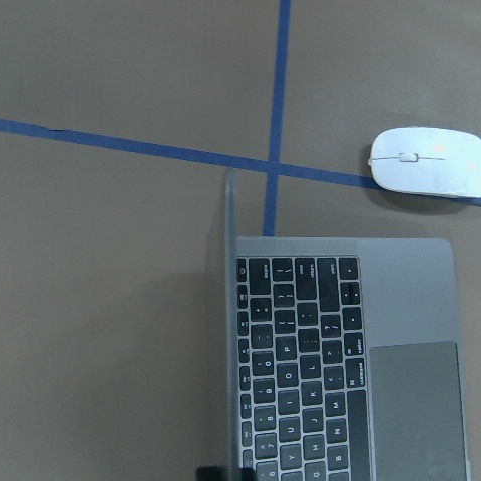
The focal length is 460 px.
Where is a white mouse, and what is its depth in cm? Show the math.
Pixel: (441, 162)
Endpoints: (428, 194), (434, 129)
Apparent size = √((434 − 428)² + (194 − 129)²) = 65 px
Real size ≈ 5.6 cm
Depth = focal length × real size / apparent size = 460 × 5.6 / 65 = 39.6 cm
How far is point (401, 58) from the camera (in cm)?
42.3
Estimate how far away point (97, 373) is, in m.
0.345
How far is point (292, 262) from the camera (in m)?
0.341
